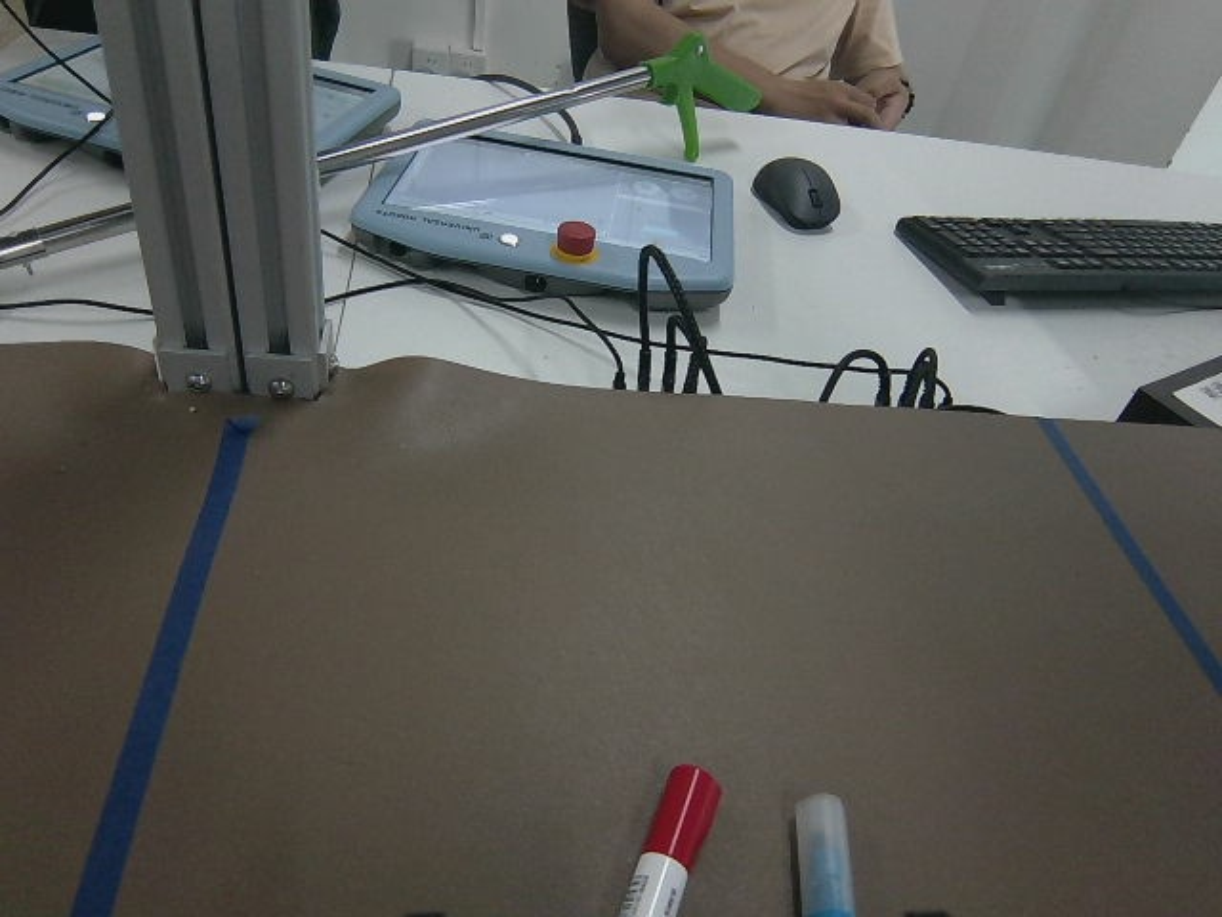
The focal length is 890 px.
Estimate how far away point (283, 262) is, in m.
0.343
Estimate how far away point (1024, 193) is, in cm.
101.0
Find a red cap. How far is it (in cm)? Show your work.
Location: (684, 812)
Edge pixels: (669, 856), (701, 770)
Size in pixels = √((701 − 669)² + (856 − 770)²) = 92 px
True size ≈ 2.8 cm
Depth = focal length × true size ÷ size in pixels = 890 × 2.8 ÷ 92 = 27.1 cm
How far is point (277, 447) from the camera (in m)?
0.366
